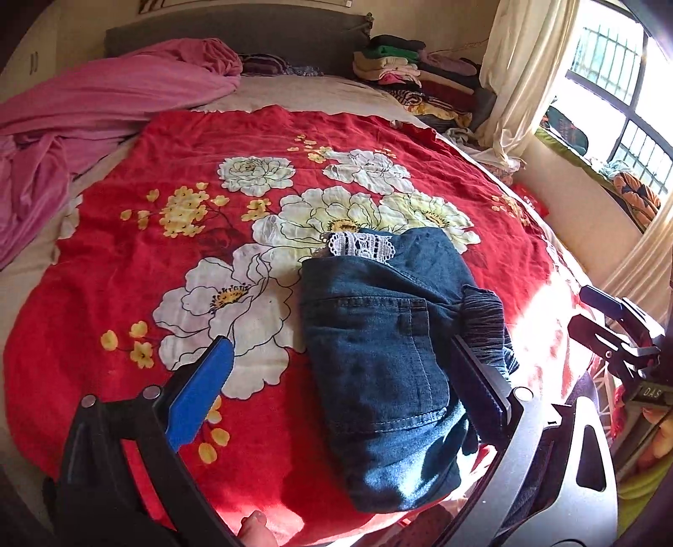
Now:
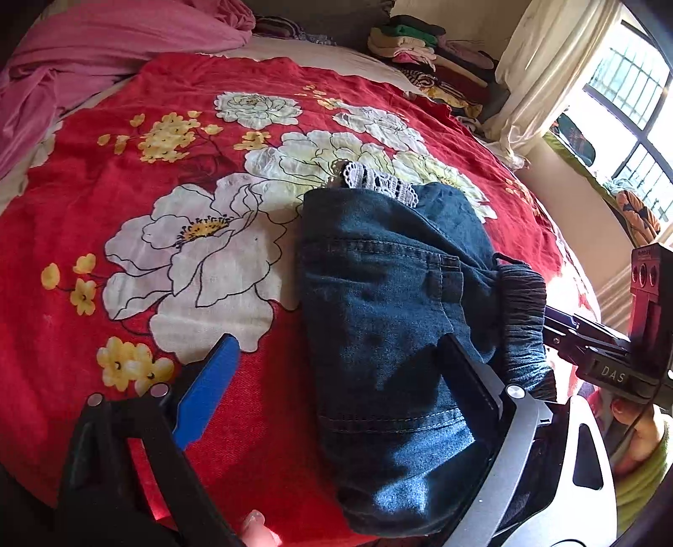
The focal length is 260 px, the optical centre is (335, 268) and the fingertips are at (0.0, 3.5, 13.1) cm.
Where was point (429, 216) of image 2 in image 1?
[407, 262]
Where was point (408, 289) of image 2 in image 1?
[383, 330]
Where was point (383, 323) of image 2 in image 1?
[362, 357]
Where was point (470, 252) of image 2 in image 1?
[442, 289]
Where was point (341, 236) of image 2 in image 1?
[331, 297]
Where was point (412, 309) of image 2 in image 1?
[386, 345]
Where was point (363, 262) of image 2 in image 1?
[348, 314]
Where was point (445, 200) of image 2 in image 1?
[422, 243]
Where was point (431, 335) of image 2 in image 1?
[401, 362]
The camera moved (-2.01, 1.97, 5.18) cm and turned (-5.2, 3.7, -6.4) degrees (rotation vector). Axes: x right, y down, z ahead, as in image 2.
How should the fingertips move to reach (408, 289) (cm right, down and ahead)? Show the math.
Same point in image 1: (383, 330)
Lens distortion: small
With the camera's turn undone = (383, 330) rotated by (5.2, -3.7, 6.4) degrees = (359, 309)
Shift in x = 359 - 408 = -49 px
Pixels from centre = 359 - 335 = 24 px
Depth = (focal length · move right - pixels from centre · move ahead) / shift = (260 · (-2.01) - 24 · 5.18) / (-49) = (-522.6 - 124.32) / (-49) = -646.92 / (-49) = 13.2 cm
Right of the camera = (x - centre x) · depth / focal length = (408 - 335) · 13.2 / 260 = 3.7 cm
Down from the camera = (y - centre y) · depth / focal length = (289 - 268) · 13.2 / 260 = 1.1 cm
From the fingertips = (right, down, depth) - fingertips = (3.7, 1.1, 13.2) - (0.0, 3.5, 13.1) = (3.7, -2.4, 0.1) cm
Between the fingers? no
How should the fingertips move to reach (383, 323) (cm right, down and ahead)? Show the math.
Same point in image 1: (362, 357)
Lens distortion: small
With the camera's turn undone = (362, 357) rotated by (5.2, -3.7, 6.4) degrees = (336, 333)
Shift in x = 336 - 383 = -47 px
Pixels from centre = 336 - 335 = 1 px
Depth = (focal length · move right - pixels from centre · move ahead) / shift = (260 · (-2.01) - 1 · 5.18) / (-47) = (-522.6 - 5.18) / (-47) = -527.78 / (-47) = 11.2 cm
Right of the camera = (x - centre x) · depth / focal length = (383 - 335) · 11.2 / 260 = 2.1 cm
Down from the camera = (y - centre y) · depth / focal length = (323 - 268) · 11.2 / 260 = 2.4 cm
From the fingertips = (right, down, depth) - fingertips = (2.1, 2.4, 11.2) - (0.0, 3.5, 13.1) = (2.1, -1.1, -1.9) cm
Between the fingers? maybe
